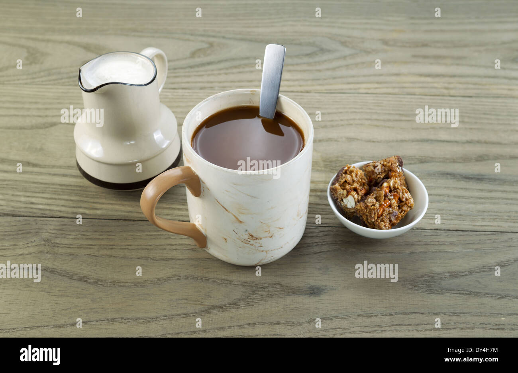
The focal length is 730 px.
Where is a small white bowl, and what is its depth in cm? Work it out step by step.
Position in the image: (405, 221)
Opposite edges: (338, 219), (426, 202)
Apparent size = √((426 - 338)² + (219 - 202)²) = 90 px
True size ≈ 6.6 cm
Depth = focal length × true size / apparent size = 730 × 6.6 / 90 = 53.5 cm
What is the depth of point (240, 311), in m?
0.510
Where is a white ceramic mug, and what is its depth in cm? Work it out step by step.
Position in the image: (238, 194)
Opposite edges: (213, 255), (280, 95)
Apparent size = √((280 - 213)² + (255 - 95)²) = 173 px
True size ≈ 11.7 cm
Depth = focal length × true size / apparent size = 730 × 11.7 / 173 = 49.4 cm
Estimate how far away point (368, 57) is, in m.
0.717
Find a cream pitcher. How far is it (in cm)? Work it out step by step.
Position in the image: (125, 120)
Opposite edges: (123, 190), (126, 52)
Apparent size = √((126 - 123)² + (190 - 52)²) = 138 px
True size ≈ 10.4 cm
Depth = focal length × true size / apparent size = 730 × 10.4 / 138 = 55.0 cm
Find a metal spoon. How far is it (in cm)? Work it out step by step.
Position in the image: (271, 79)
Opposite edges: (266, 117), (276, 44)
Apparent size = √((276 - 266)² + (117 - 44)²) = 74 px
True size ≈ 5.2 cm
Depth = focal length × true size / apparent size = 730 × 5.2 / 74 = 51.3 cm
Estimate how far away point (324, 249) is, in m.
0.543
